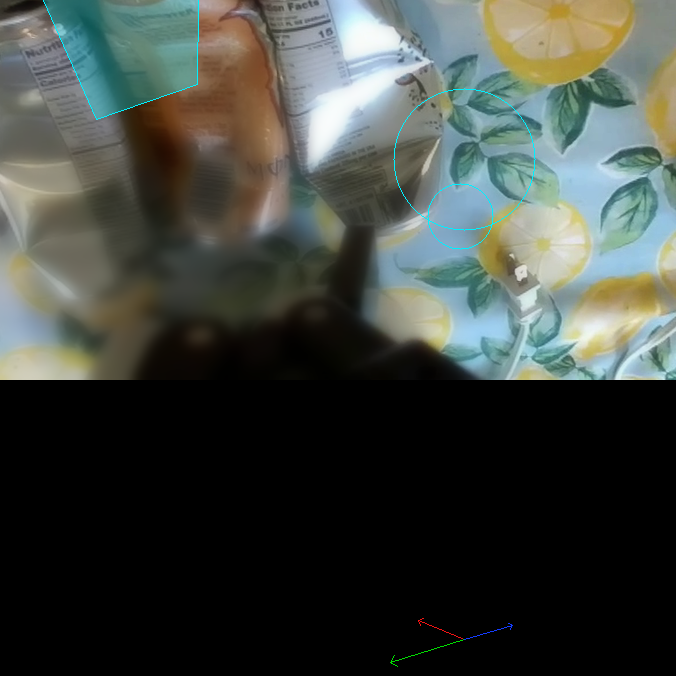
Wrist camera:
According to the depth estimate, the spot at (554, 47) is 34.3 cm from the camera.
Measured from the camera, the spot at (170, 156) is 36.9 cm away.
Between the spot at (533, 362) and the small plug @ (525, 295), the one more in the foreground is the small plug @ (525, 295).
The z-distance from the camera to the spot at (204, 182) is 35.5 cm.
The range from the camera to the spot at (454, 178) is 39.0 cm.
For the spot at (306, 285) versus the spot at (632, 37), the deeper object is the spot at (306, 285).
